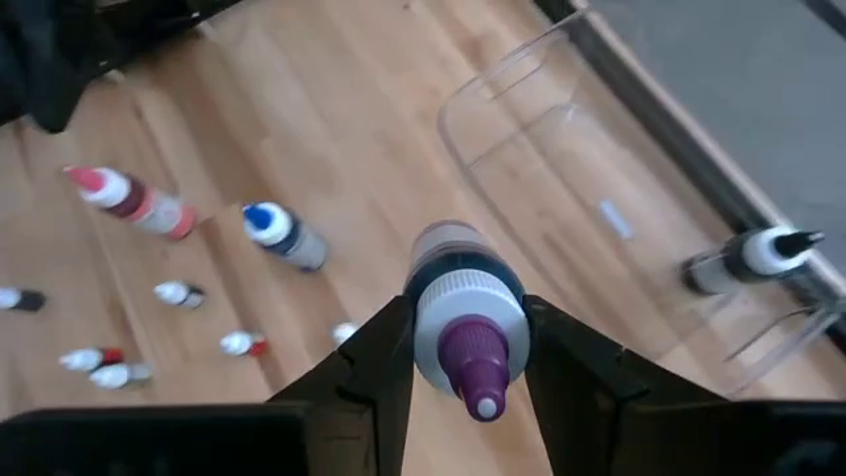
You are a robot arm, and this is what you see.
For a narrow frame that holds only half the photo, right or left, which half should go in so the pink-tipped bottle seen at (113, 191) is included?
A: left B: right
A
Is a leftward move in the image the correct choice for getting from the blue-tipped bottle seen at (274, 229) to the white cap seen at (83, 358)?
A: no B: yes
B
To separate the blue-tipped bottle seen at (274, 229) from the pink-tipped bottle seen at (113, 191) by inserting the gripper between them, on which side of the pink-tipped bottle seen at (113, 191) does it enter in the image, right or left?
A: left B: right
B
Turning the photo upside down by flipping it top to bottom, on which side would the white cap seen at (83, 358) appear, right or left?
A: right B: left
B
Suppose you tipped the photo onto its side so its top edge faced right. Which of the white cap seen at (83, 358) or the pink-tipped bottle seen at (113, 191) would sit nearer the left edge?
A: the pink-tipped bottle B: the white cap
B
